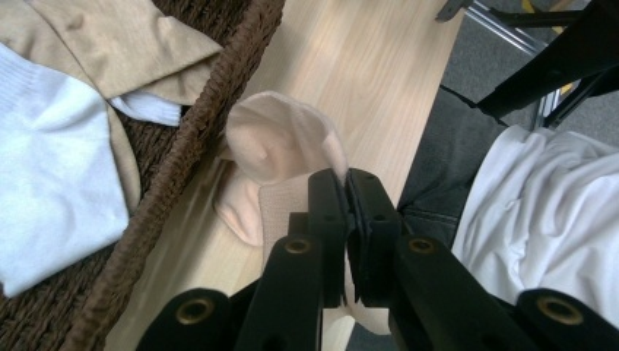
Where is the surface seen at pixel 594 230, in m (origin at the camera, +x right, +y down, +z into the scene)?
(0.264, 0.050, 0.291)

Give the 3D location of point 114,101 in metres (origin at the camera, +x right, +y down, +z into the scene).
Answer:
(-0.138, -0.052, 0.222)

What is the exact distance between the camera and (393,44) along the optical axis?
31.3cm

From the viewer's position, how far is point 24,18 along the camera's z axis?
19.5 cm

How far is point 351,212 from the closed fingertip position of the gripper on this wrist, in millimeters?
23

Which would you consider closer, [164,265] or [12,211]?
[12,211]

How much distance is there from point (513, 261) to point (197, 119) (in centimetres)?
32.5

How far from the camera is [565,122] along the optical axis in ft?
4.090

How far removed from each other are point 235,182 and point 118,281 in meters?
0.131

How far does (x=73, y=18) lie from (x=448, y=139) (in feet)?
1.239

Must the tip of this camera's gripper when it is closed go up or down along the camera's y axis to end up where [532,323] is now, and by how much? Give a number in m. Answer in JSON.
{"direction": "down", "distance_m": 0.018}

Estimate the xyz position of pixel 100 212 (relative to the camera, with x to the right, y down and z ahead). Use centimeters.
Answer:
(-13.5, 2.4, 20.3)

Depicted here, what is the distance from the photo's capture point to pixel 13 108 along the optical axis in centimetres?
19.8

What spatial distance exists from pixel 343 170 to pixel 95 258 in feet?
0.649

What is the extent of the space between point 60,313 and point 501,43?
1.482 metres

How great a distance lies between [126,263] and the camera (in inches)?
5.15

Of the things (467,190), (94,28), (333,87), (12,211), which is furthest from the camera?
(467,190)

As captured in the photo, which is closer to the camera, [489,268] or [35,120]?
[35,120]

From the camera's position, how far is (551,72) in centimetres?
44.5

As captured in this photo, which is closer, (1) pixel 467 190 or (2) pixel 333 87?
(2) pixel 333 87

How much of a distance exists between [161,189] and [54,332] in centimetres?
15.7

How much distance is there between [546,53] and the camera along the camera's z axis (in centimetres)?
44.2

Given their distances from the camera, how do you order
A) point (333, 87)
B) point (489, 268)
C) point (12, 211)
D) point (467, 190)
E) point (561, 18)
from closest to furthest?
point (12, 211) → point (333, 87) → point (489, 268) → point (467, 190) → point (561, 18)

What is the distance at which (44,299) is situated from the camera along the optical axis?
207mm

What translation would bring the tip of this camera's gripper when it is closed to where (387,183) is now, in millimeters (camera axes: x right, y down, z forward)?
(62, 0, 180)

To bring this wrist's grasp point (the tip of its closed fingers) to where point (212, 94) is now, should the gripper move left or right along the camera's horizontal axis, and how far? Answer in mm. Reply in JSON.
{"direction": "left", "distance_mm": 55}

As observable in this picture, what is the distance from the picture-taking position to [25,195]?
194 millimetres
